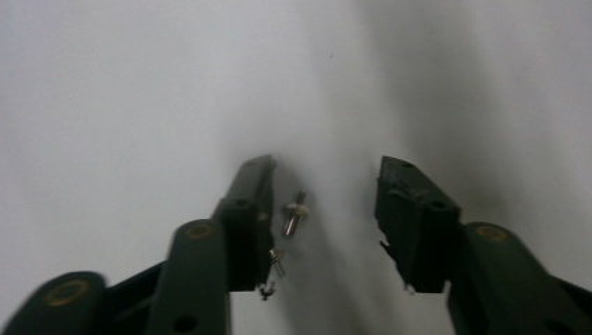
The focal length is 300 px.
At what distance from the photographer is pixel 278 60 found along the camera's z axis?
0.110m

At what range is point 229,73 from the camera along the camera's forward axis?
4.36 inches

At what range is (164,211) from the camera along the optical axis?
113 millimetres

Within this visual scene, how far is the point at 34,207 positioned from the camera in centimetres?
11.4

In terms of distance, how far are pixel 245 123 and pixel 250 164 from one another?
0.016 m

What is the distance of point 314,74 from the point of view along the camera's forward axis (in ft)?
0.361

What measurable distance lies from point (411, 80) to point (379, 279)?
74 mm

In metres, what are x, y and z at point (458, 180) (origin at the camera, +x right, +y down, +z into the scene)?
(0.060, 0.005, 0.110)

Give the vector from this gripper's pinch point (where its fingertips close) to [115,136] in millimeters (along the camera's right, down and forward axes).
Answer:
(-76, -20, 0)

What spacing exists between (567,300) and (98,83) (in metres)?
0.144

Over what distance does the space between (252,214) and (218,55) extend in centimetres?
6.8

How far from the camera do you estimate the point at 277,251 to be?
0.108 m

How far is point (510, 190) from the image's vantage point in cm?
11.0

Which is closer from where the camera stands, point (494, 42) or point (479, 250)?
point (479, 250)

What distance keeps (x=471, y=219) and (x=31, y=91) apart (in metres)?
0.170

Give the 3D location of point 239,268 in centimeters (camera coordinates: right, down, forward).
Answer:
(-1.4, 2.5, 7.5)

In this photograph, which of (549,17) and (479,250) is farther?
(549,17)

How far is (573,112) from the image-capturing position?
0.108m

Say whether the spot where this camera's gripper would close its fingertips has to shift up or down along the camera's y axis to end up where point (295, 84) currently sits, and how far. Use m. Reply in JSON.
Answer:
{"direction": "up", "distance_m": 0.039}

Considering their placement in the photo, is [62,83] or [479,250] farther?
[62,83]

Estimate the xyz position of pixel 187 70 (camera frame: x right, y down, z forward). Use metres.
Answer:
(-0.039, -0.036, 0.111)

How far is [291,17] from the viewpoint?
110 mm

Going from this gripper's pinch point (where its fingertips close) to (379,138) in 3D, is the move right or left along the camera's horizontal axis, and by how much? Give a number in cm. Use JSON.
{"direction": "right", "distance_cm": 2.2}

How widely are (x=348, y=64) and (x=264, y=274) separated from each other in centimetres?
7.7

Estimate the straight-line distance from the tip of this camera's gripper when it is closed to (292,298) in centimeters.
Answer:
4.1
